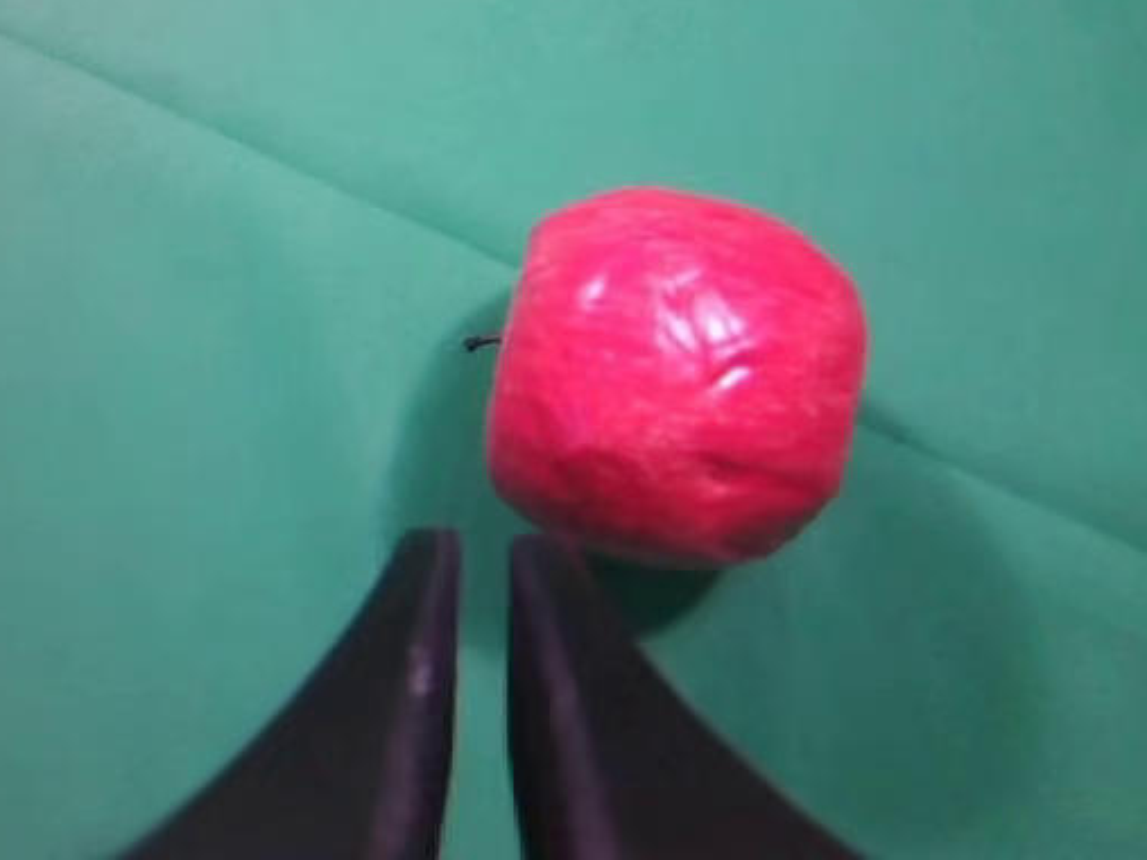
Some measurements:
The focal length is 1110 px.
Which half of the frame is the better place to drop a tool that must not touch the part of the green cloth located at (177, 91), left or right?
1) left 2) right
=> 2
To hide the part of the green cloth located at (177, 91), which half of the photo should you cover, the left or right?
1) right 2) left
=> 2
